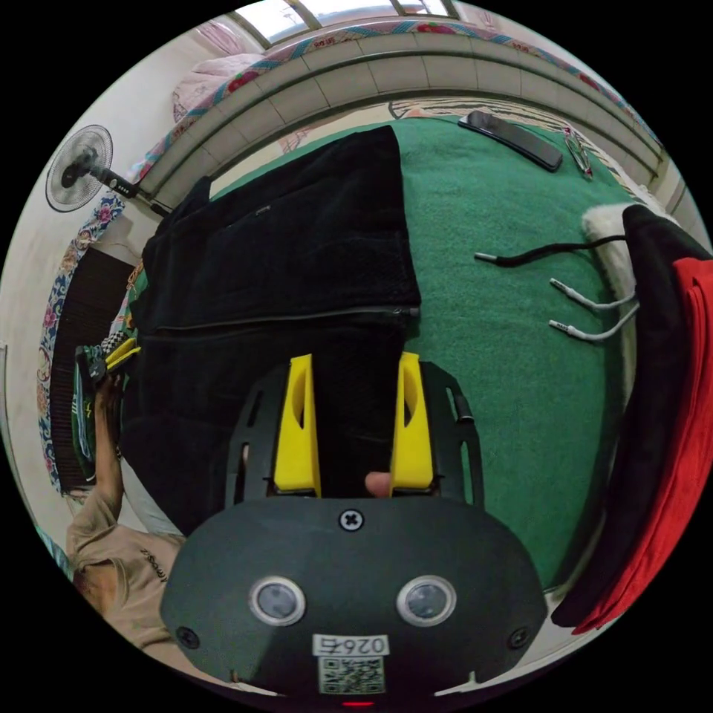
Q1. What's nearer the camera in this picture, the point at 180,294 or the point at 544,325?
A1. The point at 544,325

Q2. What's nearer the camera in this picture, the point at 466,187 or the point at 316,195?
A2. The point at 466,187

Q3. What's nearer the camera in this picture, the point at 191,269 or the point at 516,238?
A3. The point at 516,238

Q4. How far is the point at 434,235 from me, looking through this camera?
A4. 22.2 centimeters

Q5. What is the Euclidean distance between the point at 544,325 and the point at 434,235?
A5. 16.7 centimeters

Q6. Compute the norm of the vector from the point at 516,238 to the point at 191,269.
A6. 57.7 centimeters

